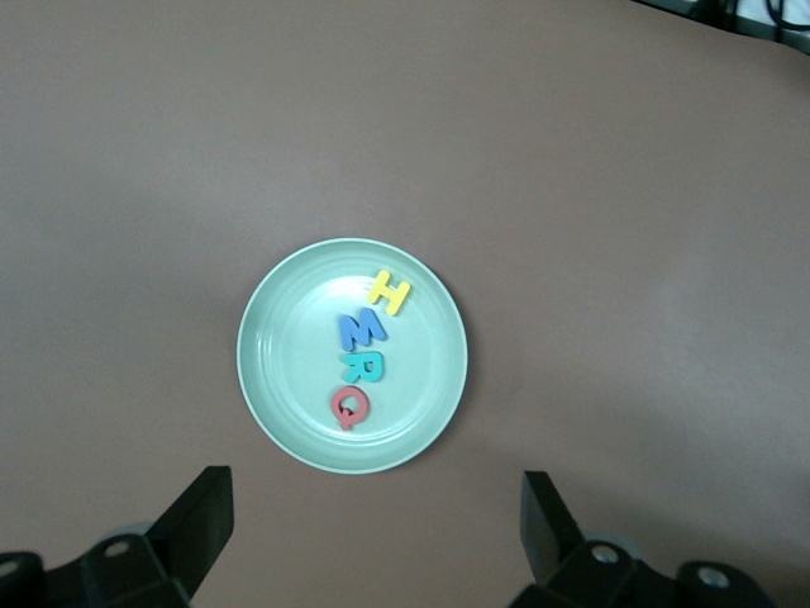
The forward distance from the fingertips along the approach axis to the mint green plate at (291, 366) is 28 centimeters.
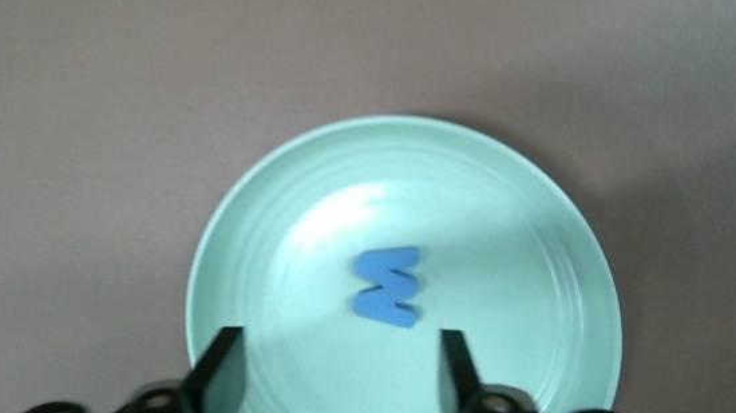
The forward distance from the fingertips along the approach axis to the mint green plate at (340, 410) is 9 centimeters.
